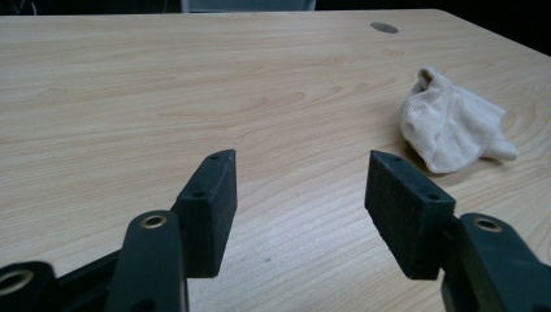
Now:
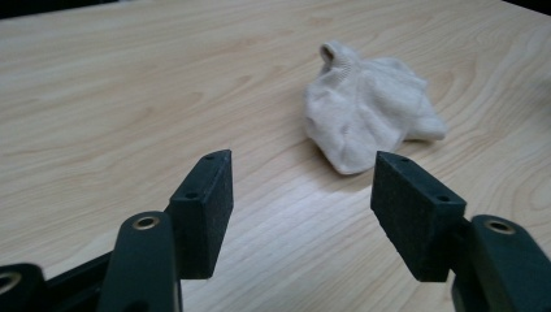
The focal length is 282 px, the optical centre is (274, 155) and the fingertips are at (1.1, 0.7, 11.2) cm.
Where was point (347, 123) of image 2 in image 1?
[439, 132]
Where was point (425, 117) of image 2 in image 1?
[498, 140]
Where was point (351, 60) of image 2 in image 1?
[445, 84]
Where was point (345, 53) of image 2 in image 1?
[441, 78]
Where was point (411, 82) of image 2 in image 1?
[492, 109]
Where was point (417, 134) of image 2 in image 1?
[492, 153]
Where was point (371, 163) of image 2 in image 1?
[455, 166]
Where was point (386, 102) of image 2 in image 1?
[472, 121]
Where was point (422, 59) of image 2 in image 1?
[487, 97]
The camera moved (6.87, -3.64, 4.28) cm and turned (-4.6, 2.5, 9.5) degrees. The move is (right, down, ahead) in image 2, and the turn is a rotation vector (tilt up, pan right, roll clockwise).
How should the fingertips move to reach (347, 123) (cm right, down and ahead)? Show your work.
Match in image 1: (439, 132)
Lens distortion: small
Without the rotation = (439, 132) rotated by (4.6, -2.5, -9.5) degrees = (417, 84)
Parallax in x = 417 − 347 = 70 px
Pixels from centre = 417 − 274 = 143 px
Depth = (focal length × move right − pixels from centre × move ahead) / parallax = (282 × 6.87 − 143 × 4.28) / 70 = (1937.34 − 612.04) / 70 = 1325.3 / 70 = 18.9 cm
Right of the camera = (x − centre x) × depth / focal length = (347 − 274) × 18.9 / 282 = 4.9 cm
Down from the camera = (y − centre y) × depth / focal length = (123 − 155) × 18.9 / 282 = -2.1 cm
Offset = (right, down, depth) − fingertips = (4.9, -2.1, 18.9) − (1.1, 0.7, 11.2) = (3.8, -2.8, 7.7) cm
Between the fingers? no
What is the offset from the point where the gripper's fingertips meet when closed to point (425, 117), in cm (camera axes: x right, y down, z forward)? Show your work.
Match in image 1: (498, 140)
Lens distortion: small
Without the rotation = (498, 140) rotated by (4.6, -2.5, -9.5) degrees = (474, 83)
Parallax in x = 474 − 425 = 49 px
Pixels from centre = 474 − 274 = 200 px
Depth = (focal length × move right − pixels from centre × move ahead) / parallax = (282 × 6.87 − 200 × 4.28) / 49 = (1937.34 − 856) / 49 = 1081.34 / 49 = 22.1 cm
Right of the camera = (x − centre x) × depth / focal length = (425 − 274) × 22.1 / 282 = 11.8 cm
Down from the camera = (y − centre y) × depth / focal length = (117 − 155) × 22.1 / 282 = -3.0 cm
Offset = (right, down, depth) − fingertips = (11.8, -3.0, 22.1) − (1.1, 0.7, 11.2) = (10.7, -3.7, 10.9) cm
Between the fingers? no
